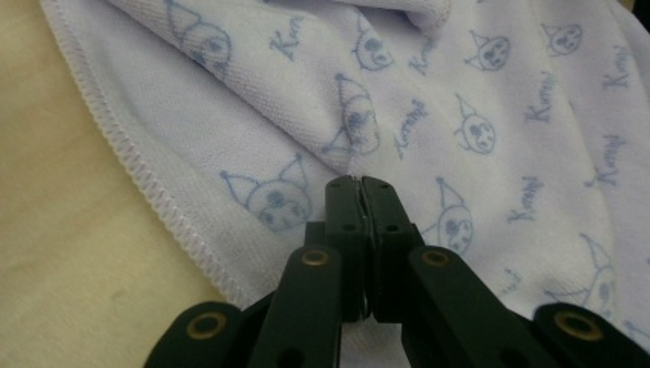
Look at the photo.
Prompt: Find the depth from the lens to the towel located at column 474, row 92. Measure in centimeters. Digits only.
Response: 18.3

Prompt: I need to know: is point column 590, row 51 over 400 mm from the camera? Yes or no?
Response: No

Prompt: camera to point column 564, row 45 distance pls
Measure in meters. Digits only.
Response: 0.223

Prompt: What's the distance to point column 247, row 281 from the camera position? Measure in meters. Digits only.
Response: 0.092

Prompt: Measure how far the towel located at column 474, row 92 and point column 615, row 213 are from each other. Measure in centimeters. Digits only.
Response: 10.8

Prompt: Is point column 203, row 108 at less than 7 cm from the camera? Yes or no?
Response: No

